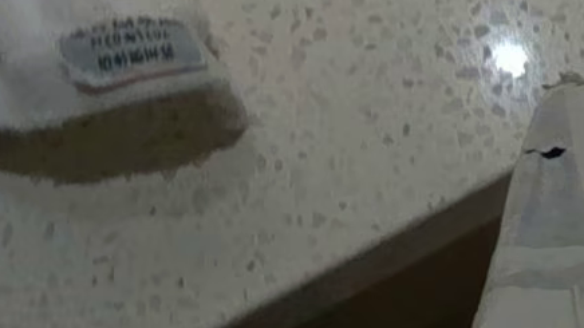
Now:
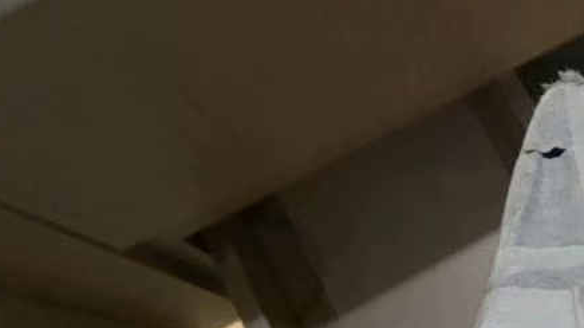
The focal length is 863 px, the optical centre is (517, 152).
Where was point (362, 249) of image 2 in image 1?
out of view
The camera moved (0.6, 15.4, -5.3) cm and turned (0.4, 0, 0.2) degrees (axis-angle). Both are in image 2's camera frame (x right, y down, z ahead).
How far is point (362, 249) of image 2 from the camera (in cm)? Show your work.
Same point in image 1: out of view, so can't triangulate
Depth ≈ 78.8 cm
